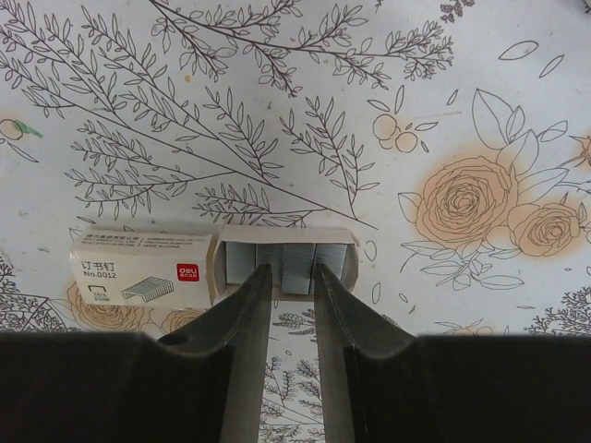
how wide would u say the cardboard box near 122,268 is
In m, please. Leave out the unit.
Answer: 0.031
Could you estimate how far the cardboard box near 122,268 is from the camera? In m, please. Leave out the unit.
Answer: 0.142
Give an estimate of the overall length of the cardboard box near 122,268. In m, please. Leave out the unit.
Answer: 0.054
